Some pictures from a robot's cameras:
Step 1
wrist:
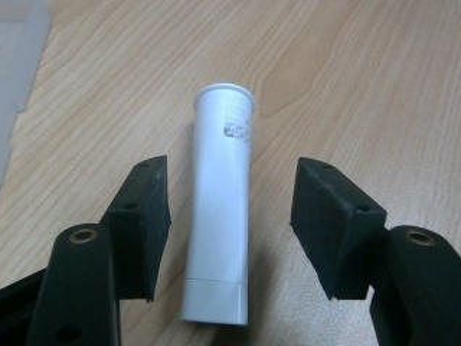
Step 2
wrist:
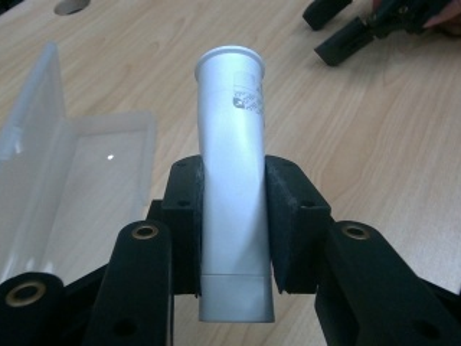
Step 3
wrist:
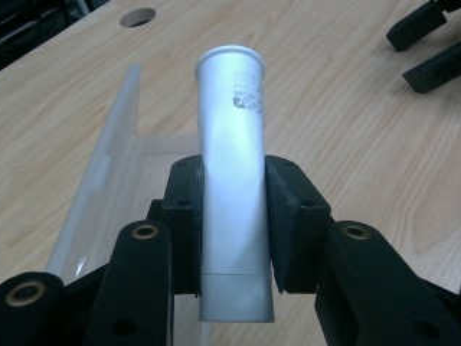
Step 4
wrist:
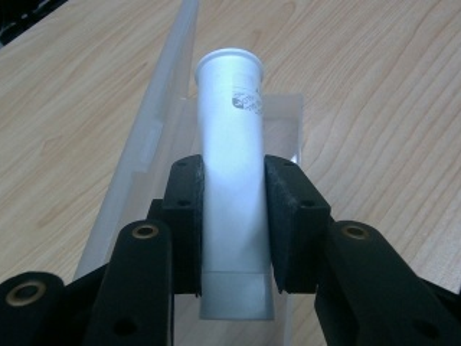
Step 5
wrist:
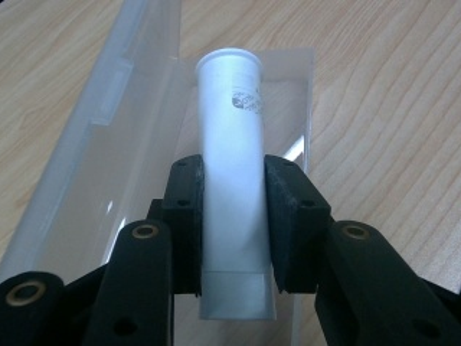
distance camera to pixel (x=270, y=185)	96 mm
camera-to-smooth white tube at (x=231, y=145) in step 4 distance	100 mm
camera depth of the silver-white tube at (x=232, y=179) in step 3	96 mm
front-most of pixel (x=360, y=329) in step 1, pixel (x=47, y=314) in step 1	Pixel (x=47, y=314) in step 1
